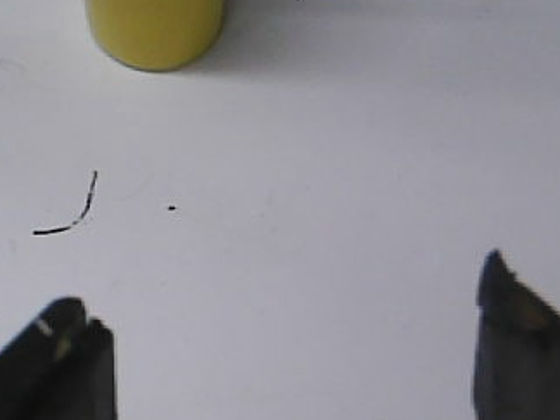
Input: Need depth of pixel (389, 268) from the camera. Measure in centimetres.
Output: 36.1 centimeters
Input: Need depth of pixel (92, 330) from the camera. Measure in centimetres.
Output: 10.6 centimeters
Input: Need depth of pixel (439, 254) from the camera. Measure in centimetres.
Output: 36.5 centimeters
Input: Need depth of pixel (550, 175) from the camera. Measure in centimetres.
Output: 38.6 centimeters
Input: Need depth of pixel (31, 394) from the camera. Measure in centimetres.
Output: 8.8 centimeters
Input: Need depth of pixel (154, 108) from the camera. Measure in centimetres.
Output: 38.2 centimeters
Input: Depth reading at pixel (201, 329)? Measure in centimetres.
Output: 34.4 centimeters
